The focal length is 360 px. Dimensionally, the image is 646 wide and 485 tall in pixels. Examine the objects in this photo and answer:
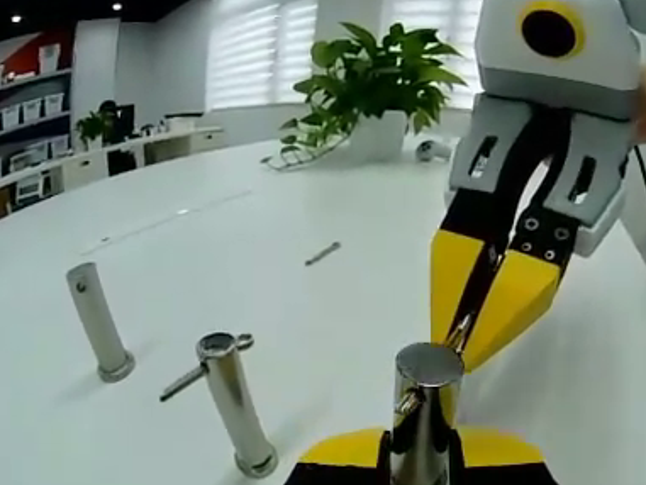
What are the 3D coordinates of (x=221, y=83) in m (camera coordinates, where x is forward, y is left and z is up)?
(3.797, 1.266, 1.815)

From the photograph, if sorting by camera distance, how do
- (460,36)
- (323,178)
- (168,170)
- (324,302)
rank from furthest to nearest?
(460,36) > (168,170) > (323,178) > (324,302)

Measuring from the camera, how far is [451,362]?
0.099m

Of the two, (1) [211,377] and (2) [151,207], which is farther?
(2) [151,207]

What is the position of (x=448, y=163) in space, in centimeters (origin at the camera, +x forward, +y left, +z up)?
(87.5, -31.6, 20.9)

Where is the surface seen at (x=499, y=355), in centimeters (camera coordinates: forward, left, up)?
(18.5, -10.2, -6.6)

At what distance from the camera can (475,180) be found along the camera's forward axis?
0.138 metres

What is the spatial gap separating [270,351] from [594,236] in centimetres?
17.6

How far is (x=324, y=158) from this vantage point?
90.6 centimetres

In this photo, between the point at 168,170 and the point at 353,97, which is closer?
the point at 353,97

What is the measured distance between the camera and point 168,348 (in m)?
0.207

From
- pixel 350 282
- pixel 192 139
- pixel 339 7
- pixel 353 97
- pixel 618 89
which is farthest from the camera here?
pixel 192 139

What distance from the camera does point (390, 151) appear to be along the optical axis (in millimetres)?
873

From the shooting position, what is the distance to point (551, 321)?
0.211m

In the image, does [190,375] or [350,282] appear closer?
[190,375]

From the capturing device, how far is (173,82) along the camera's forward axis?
4.373 metres

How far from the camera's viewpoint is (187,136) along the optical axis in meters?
3.005

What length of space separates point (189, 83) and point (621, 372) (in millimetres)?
4968

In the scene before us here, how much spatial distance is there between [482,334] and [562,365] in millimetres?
112

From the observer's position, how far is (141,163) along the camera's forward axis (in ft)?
12.298

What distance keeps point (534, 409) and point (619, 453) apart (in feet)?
0.170

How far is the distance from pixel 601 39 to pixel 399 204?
0.404 m

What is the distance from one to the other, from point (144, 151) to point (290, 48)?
192.2cm
